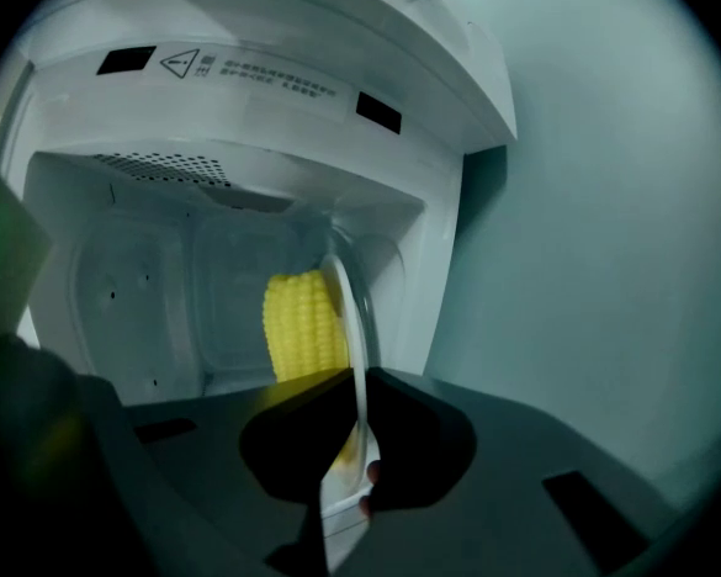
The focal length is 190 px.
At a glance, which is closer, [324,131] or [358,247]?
[324,131]

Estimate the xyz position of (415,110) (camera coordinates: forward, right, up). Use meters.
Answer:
(0.059, 0.024, 0.077)

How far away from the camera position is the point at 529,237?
7.6 cm

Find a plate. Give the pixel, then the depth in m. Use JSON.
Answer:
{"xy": [354, 326], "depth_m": 0.098}

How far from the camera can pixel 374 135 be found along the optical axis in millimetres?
60

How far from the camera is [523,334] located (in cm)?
8.1

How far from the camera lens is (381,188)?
0.076 m

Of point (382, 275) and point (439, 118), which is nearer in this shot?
point (439, 118)

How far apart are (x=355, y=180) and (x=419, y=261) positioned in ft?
0.168

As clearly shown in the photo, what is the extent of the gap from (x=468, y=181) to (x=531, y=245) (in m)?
0.059

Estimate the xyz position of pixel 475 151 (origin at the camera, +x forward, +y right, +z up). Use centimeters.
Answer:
(8.1, 6.6, 7.9)

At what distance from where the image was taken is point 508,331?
0.088 meters

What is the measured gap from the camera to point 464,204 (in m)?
0.107

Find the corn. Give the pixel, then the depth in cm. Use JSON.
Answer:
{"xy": [298, 326], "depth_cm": 10.6}

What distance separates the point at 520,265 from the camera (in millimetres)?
82

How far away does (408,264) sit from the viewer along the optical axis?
9.9 centimetres

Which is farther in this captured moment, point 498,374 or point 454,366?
point 454,366

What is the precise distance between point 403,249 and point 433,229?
0.019 m

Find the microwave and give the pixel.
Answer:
[277, 91]

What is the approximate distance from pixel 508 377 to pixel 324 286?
12.3 centimetres
